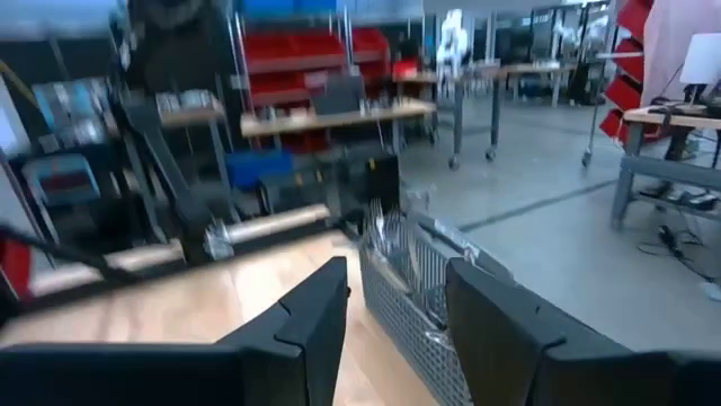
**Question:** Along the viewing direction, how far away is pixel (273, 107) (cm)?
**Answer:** 362.2 cm

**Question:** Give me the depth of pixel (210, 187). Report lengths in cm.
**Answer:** 288.2 cm

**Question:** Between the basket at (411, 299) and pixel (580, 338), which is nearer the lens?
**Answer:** pixel (580, 338)

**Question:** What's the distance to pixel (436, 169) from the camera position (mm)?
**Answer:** 4053 mm

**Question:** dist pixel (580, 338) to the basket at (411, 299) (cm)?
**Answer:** 46.2 cm

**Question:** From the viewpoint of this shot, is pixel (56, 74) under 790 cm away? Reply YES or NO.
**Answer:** YES

